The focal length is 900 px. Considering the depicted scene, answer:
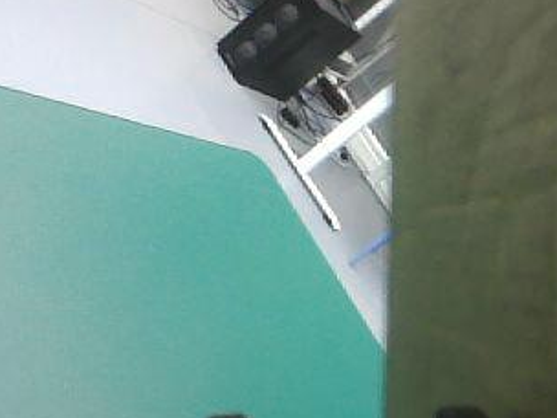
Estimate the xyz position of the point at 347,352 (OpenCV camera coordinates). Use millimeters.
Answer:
(63, 133, 826)

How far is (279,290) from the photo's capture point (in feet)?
2.629

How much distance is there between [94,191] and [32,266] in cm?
12.1

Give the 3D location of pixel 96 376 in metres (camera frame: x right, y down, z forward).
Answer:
(-0.105, 0.098, 0.532)

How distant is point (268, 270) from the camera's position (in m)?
0.809

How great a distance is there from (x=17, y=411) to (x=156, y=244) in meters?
0.233

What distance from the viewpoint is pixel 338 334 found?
2.753 feet

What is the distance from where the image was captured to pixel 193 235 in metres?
0.738

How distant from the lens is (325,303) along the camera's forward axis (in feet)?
2.831

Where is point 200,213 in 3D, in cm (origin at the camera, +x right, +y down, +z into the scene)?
(-6.6, 0.4, 77.7)

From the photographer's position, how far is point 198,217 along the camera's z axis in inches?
30.28

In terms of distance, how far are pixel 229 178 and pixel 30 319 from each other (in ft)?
1.242

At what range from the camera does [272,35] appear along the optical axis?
3805 mm

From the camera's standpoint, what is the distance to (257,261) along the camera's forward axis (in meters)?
0.803

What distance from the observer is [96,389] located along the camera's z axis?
0.526 metres

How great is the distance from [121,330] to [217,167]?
31.3 centimetres
